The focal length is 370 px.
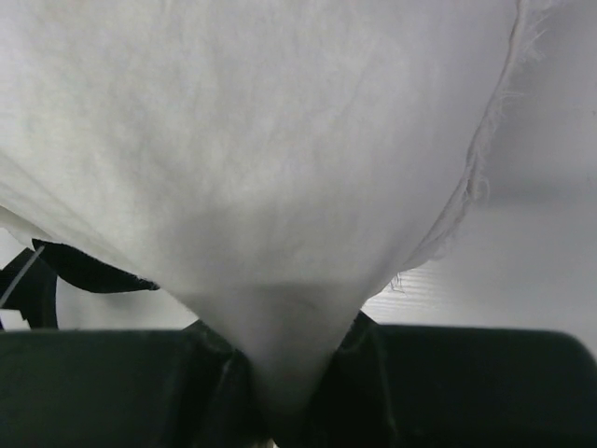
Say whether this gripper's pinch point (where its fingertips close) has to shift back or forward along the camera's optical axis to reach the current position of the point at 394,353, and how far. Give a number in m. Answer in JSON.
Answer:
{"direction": "back", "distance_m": 0.118}

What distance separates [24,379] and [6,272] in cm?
40.2

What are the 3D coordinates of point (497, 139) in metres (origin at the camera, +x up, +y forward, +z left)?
(0.064, 0.272, -0.151)

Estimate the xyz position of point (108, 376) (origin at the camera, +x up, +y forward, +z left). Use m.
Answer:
(-0.013, 0.030, 0.016)

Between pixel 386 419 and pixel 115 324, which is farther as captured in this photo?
pixel 115 324

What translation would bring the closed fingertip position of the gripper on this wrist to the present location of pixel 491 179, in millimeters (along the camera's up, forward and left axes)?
(53, 129, -151)

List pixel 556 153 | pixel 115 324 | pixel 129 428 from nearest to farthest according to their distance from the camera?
pixel 129 428, pixel 556 153, pixel 115 324

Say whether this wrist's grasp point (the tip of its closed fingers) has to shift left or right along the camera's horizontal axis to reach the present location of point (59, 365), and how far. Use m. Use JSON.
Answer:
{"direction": "left", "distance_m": 0.018}

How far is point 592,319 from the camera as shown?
0.27 meters

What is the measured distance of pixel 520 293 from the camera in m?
0.28

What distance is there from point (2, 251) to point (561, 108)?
50.7 centimetres

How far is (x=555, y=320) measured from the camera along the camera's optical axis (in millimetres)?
279

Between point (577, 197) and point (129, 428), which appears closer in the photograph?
point (129, 428)

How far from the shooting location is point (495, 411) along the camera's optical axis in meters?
0.03

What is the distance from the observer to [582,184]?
26.0cm

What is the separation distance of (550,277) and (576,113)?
0.399ft

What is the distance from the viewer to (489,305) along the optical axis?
0.29 meters

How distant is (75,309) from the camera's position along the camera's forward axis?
0.45m

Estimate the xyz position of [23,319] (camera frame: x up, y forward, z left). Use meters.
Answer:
(-0.089, 0.333, 0.255)

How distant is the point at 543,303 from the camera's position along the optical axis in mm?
280

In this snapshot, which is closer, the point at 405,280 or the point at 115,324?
the point at 405,280

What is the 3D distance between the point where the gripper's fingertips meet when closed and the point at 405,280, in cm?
19.0

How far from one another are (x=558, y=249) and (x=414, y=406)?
0.31 m

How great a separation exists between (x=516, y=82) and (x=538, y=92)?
1.7 centimetres

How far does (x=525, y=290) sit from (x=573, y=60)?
0.556 feet

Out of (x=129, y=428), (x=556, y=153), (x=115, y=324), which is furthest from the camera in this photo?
(x=115, y=324)

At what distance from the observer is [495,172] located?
27.6 centimetres
